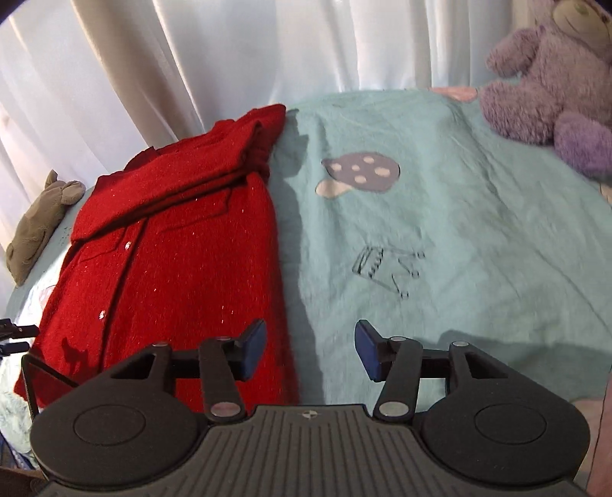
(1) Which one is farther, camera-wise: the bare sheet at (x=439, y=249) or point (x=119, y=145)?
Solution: point (x=119, y=145)
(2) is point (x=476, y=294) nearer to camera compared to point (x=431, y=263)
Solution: yes
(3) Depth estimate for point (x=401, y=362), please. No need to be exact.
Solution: about 3 in
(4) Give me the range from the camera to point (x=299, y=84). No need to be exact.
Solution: about 20 in
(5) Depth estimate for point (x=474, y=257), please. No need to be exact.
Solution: about 8 in
